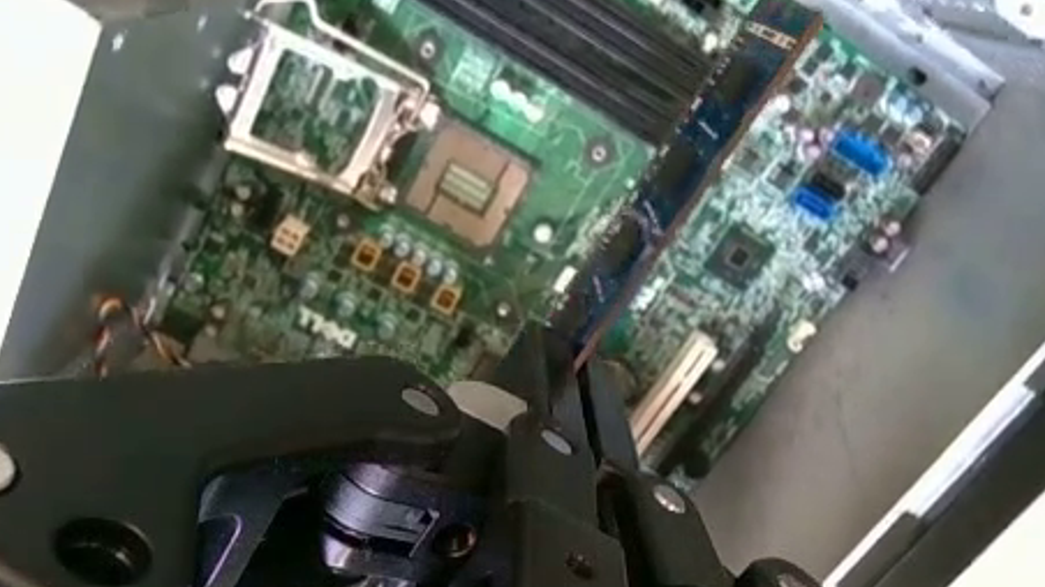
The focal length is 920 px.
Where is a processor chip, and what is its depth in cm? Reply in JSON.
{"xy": [468, 186], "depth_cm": 36.3}
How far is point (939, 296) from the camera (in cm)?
32.4
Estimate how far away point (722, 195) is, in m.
0.363
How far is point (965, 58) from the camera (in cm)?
34.2
